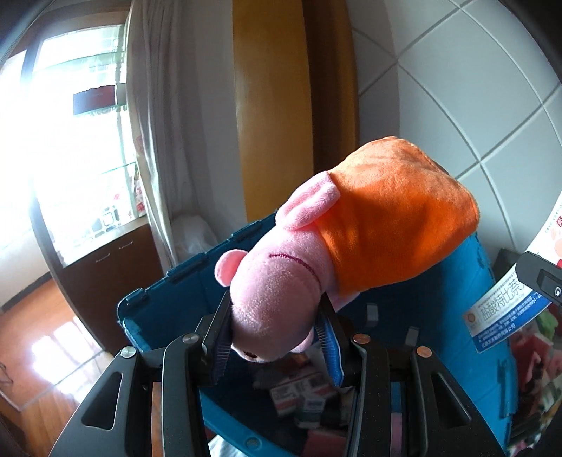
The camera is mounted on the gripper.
Q: Would the pink pig plush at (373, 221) mostly fit inside a crop of the image's left half?
A: no
Q: Where would the pink pig plush land, bottom or top, once the image is given a quarter-turn clockwise?
A: bottom
